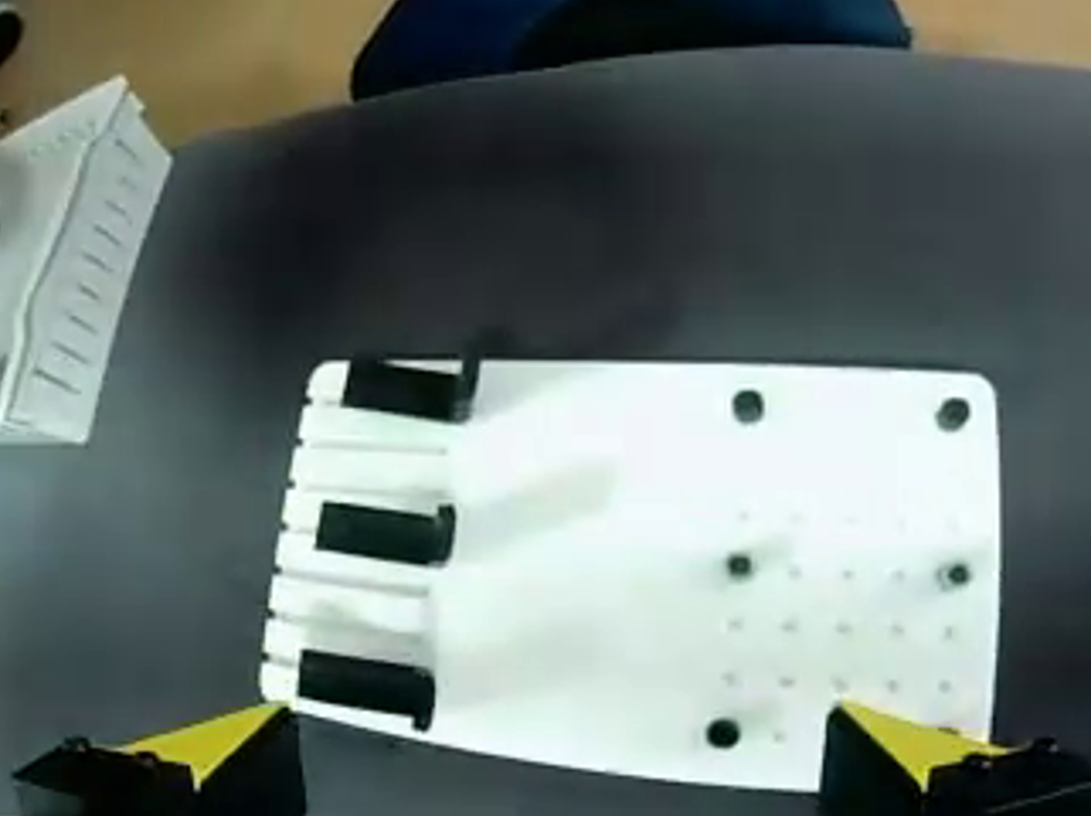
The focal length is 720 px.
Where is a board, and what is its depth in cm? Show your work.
Location: (627, 559)
Edge pixels: (625, 773), (640, 362)
Size in pixels = sqrt((640 - 625)^2 + (773 - 362)^2) = 411 px
Actual size ≈ 16.0 cm
Distance from the camera = focal length * actual size / size in pixels = 720 * 16.0 / 411 = 28.0 cm
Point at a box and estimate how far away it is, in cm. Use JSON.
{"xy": [18, 270], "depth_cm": 45.0}
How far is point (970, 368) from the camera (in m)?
0.262
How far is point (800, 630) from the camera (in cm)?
24.7
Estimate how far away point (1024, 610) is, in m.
0.233
